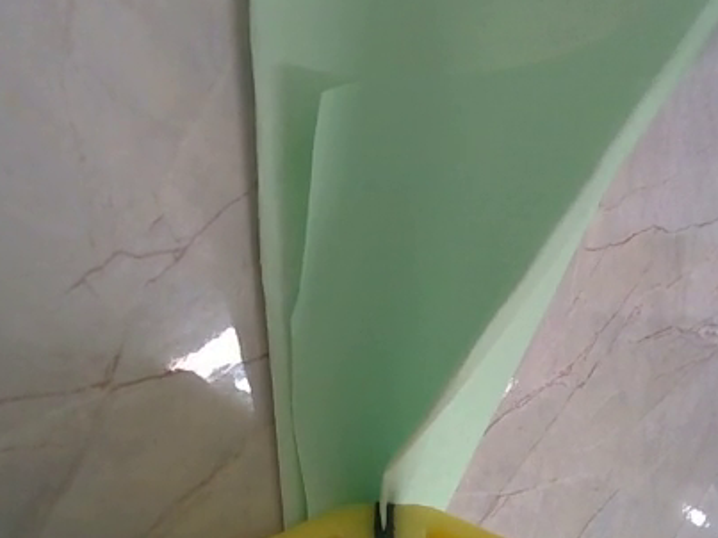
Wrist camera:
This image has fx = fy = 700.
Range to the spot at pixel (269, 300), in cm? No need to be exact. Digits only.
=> 8
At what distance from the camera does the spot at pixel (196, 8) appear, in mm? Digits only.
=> 67
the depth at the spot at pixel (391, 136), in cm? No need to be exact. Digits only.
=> 9
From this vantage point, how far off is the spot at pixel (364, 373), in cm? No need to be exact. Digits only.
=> 9
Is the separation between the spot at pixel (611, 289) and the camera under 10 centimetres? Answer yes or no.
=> No
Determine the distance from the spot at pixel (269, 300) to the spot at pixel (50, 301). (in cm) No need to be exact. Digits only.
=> 2
